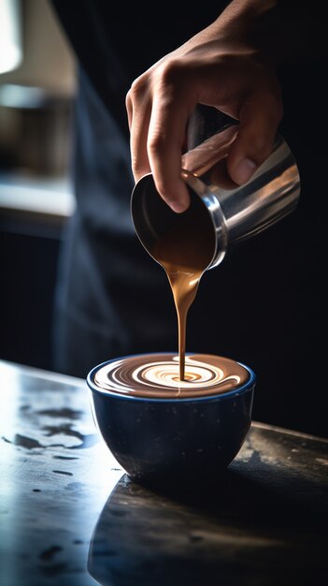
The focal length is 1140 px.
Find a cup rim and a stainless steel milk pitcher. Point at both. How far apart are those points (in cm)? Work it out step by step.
Cup rim: pixel (166, 399), depth ≈ 67.5 cm
Stainless steel milk pitcher: pixel (222, 194), depth ≈ 69.6 cm
Gap across the image ≈ 12.8 cm
Depth gap = 69.6 - 67.5 = 2.1 cm
Total distance = sqrt(gap across the image^2 + depth gap^2) = sqrt(12.8^2 + 2.1^2) = 13.0 cm
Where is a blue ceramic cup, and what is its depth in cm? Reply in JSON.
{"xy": [173, 415], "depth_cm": 67.3}
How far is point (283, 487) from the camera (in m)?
0.71
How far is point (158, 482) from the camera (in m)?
0.70
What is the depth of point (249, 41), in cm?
74.0
